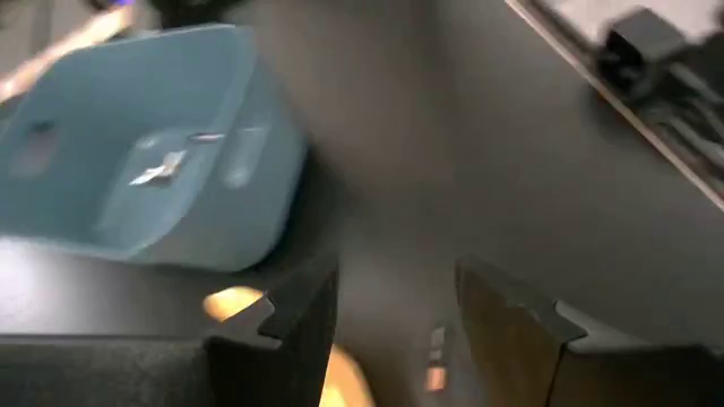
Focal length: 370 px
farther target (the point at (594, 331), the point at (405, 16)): The point at (405, 16)
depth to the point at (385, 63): 420 mm
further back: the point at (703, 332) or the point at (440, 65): The point at (440, 65)
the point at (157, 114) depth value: 413 mm
